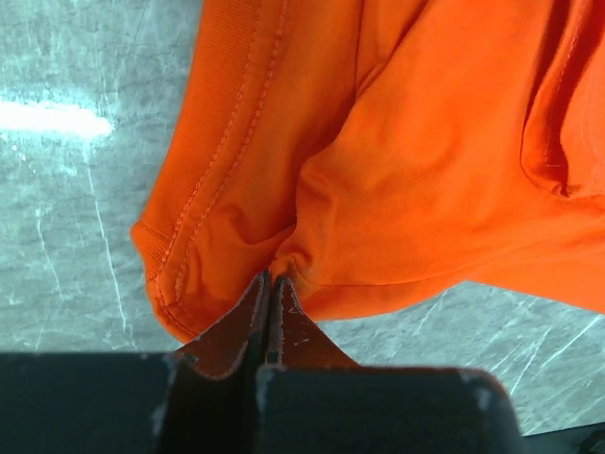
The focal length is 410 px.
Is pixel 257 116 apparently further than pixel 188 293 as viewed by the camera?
No

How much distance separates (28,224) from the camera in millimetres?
154

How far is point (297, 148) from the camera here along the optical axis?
0.537ft

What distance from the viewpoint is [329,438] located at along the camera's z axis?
3.0 centimetres

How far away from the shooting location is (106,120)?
0.143 metres

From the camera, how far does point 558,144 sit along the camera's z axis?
18.4 cm

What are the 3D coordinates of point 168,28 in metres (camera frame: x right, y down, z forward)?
(-0.044, -0.065, 0.134)

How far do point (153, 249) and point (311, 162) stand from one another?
0.074 metres

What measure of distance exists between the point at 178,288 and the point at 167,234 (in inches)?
1.01

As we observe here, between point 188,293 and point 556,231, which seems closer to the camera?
point 188,293

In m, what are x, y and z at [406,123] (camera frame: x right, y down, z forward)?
(0.041, -0.041, 0.163)

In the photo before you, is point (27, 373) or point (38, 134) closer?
point (27, 373)

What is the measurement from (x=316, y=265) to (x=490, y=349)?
0.187 metres

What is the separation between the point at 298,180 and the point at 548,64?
112 millimetres

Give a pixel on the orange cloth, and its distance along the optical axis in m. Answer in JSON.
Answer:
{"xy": [377, 171], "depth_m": 0.171}

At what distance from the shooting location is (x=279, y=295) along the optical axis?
0.397ft

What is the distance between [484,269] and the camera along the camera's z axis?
0.228m

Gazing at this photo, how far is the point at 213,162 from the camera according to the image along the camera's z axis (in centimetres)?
16.0
